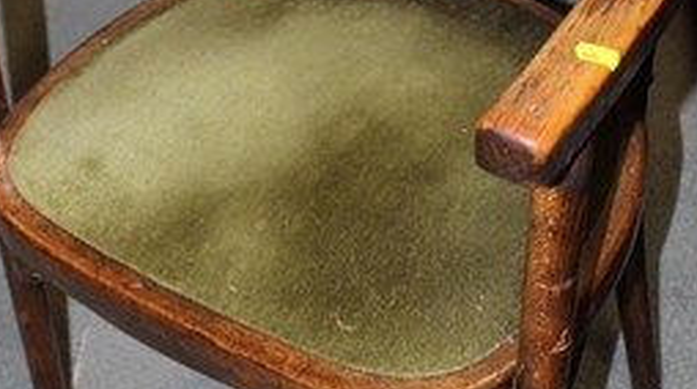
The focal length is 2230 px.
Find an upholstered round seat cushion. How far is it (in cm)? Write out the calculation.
Position in the image: (300, 160)
Endpoints: (37, 105), (525, 204)
Span in the image = √((525 - 37)² + (204 - 105)²) = 498 px
Actual span ≈ 38.3 cm
Depth = focal length × actual span / span in the image = 2230 × 38.3 / 498 = 171.5 cm
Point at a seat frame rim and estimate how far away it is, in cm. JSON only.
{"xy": [242, 341], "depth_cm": 160.7}
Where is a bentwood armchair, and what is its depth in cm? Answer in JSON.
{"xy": [369, 75], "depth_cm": 177.5}
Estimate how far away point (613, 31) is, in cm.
138.0
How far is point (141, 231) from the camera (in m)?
1.674
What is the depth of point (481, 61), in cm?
177.9
